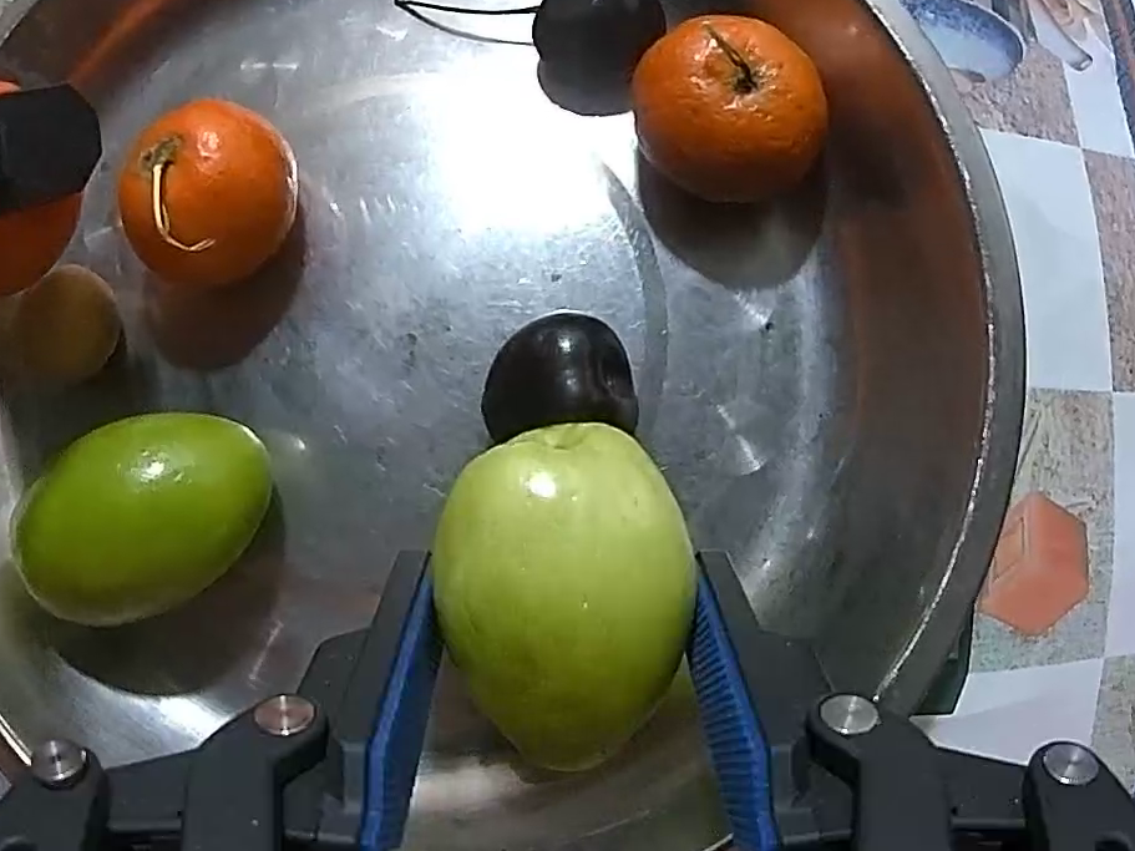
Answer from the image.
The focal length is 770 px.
1. Which side of the image, right or left, is farther from the steel bowl at 825,349?
left
2. From the viewpoint of someone looking back toward the camera, is the steel bowl at 825,349 on their left or right?
left
